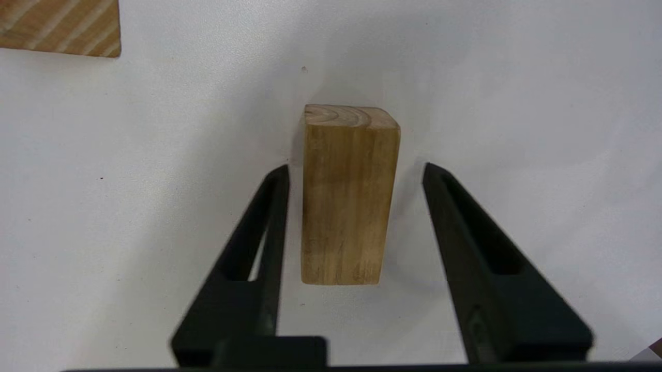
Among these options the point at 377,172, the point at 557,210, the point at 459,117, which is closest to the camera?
the point at 377,172

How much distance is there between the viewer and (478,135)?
5.32 inches

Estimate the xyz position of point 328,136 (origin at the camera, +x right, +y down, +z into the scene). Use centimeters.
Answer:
(-0.2, -1.6, 10.1)

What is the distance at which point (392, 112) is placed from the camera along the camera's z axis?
12.9 cm

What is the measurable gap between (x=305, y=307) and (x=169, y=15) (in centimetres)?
13.8

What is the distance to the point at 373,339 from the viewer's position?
183 mm

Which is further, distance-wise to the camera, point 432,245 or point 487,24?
point 432,245

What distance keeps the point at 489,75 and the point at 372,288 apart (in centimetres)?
10.9

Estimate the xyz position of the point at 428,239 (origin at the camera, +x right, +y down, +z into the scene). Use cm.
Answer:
(4.3, 2.3, 15.6)

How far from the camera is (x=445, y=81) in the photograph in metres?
0.125

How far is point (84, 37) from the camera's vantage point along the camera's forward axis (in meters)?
0.108

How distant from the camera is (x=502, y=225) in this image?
6.11 inches

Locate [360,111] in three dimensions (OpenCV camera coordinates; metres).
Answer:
(0.009, -0.029, 0.120)

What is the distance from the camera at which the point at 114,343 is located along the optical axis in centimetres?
17.3

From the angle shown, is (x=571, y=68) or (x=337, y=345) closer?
(x=571, y=68)

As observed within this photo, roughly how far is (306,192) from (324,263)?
29 millimetres

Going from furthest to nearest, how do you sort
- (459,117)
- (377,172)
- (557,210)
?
1. (557,210)
2. (459,117)
3. (377,172)

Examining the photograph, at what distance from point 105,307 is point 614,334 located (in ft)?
0.919

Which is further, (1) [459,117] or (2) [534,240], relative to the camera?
(2) [534,240]

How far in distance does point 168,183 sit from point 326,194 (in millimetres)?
70

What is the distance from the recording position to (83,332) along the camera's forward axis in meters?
0.168

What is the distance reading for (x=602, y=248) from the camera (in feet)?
0.542
